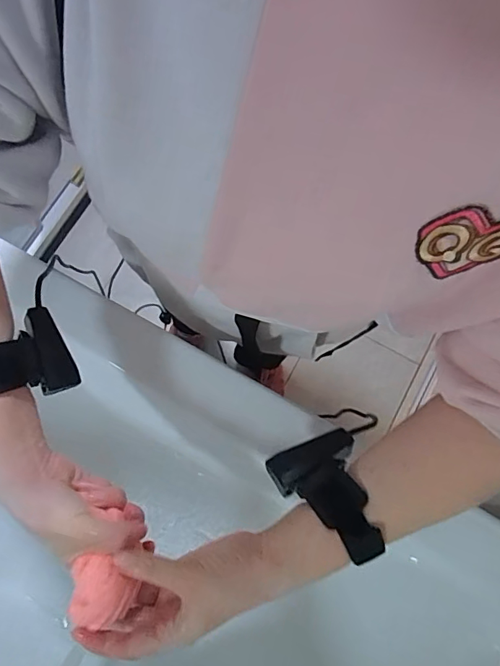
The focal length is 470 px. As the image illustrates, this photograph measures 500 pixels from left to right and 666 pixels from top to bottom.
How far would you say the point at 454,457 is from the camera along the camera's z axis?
0.317m

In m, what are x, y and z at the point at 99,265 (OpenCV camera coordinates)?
(-0.286, -0.125, 0.837)

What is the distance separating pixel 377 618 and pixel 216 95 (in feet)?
1.663

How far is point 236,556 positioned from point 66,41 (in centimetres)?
32.3

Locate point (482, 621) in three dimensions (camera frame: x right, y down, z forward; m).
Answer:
(0.206, 0.263, 0.457)

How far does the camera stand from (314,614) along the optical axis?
0.517 meters

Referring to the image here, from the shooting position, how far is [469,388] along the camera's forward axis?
0.298 m

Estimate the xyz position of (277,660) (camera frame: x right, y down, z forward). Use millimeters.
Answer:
(23, 347, 505)

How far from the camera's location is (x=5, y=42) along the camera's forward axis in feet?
0.702

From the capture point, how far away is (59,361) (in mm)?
366

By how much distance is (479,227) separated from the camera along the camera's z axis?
218 mm

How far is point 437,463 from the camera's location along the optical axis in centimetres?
32.0

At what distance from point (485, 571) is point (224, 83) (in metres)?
0.487

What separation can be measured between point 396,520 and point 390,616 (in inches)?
9.39

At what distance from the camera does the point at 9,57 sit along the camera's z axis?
22.2 centimetres

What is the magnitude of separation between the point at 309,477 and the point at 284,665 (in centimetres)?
27.3

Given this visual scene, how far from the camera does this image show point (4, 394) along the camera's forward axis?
1.036 ft
